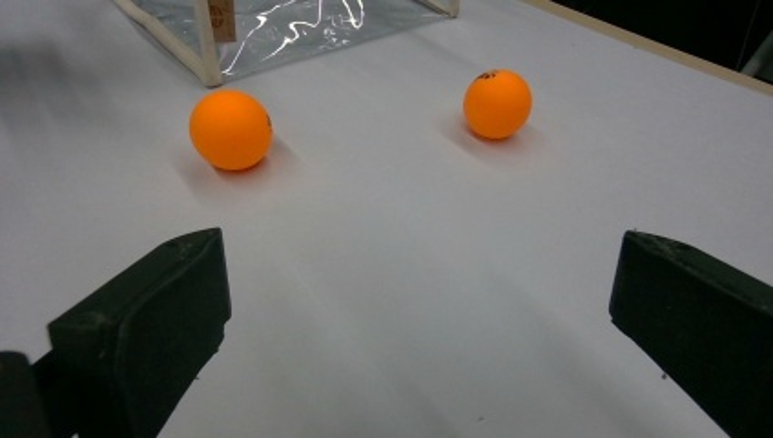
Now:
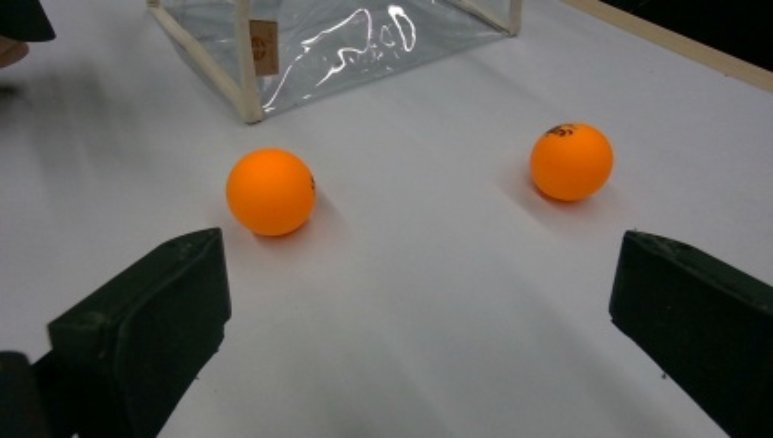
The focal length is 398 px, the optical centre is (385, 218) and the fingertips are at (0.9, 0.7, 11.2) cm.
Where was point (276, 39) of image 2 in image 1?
[232, 8]
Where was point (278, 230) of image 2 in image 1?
[238, 165]
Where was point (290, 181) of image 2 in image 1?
[248, 119]
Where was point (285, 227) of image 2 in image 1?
[245, 162]
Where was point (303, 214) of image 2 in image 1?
[261, 150]
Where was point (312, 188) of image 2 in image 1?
[269, 126]
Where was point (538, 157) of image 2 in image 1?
[469, 101]
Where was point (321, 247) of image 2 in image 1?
[280, 179]
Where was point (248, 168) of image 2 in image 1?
[210, 107]
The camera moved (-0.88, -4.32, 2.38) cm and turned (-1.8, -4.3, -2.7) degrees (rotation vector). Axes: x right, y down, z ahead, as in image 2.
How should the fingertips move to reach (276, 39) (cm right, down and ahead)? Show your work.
In image 1: (232, 8)
Lens distortion: small
Without the rotation = (232, 8) rotated by (1.8, 4.3, 2.7) degrees = (273, -9)
Parallax in y = -9 − 39 = -48 px
Pixels from centre = -9 − 218 = -227 px
Depth = (focal length × move down − pixels from centre × move ahead) ÷ parallax = (398 × (-4.32) − (-227) × 2.38) ÷ (-48) = (-1719.36 − (-540.26)) ÷ (-48) = -1179.1 ÷ (-48) = 24.6 cm
Right of the camera = (x − centre x) × depth ÷ focal length = (276 − 385) × 24.6 ÷ 398 = -6.7 cm
Down from the camera = (y − centre y) × depth ÷ focal length = (39 − 218) × 24.6 ÷ 398 = -11.1 cm
From the fingertips = (right, down, depth) − fingertips = (-6.7, -11.1, 24.6) − (0.9, 0.7, 11.2) = (-7.6, -11.8, 13.4) cm
Between the fingers? no
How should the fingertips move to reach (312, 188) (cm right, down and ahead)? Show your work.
In image 1: (269, 126)
Lens distortion: small
Without the rotation = (269, 126) rotated by (1.8, 4.3, 2.7) degrees = (305, 110)
Parallax in y = 110 − 188 = -78 px
Pixels from centre = 110 − 218 = -108 px
Depth = (focal length × move down − pixels from centre × move ahead) ÷ parallax = (398 × (-4.32) − (-108) × 2.38) ÷ (-78) = (-1719.36 − (-257.04)) ÷ (-78) = -1462.32 ÷ (-78) = 18.7 cm
Right of the camera = (x − centre x) × depth ÷ focal length = (312 − 385) × 18.7 ÷ 398 = -3.4 cm
Down from the camera = (y − centre y) × depth ÷ focal length = (188 − 218) × 18.7 ÷ 398 = -1.4 cm
From the fingertips = (right, down, depth) − fingertips = (-3.4, -1.4, 18.7) − (0.9, 0.7, 11.2) = (-4.3, -2.1, 7.5) cm
Between the fingers? no
